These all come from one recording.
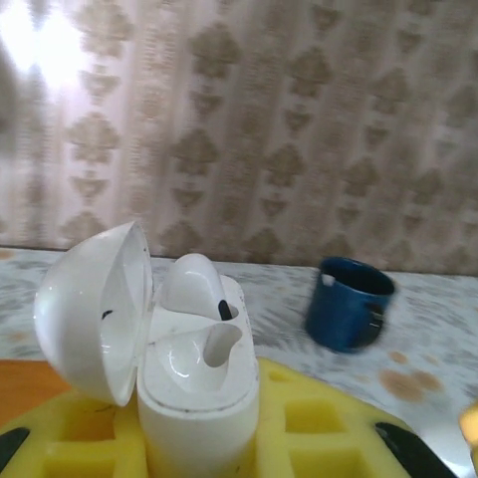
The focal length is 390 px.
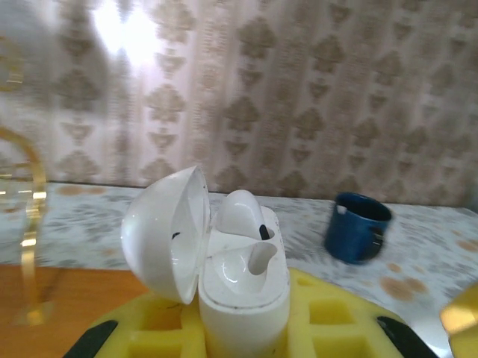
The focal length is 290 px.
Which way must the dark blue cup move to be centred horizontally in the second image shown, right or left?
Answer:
left
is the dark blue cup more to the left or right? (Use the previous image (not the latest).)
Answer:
right
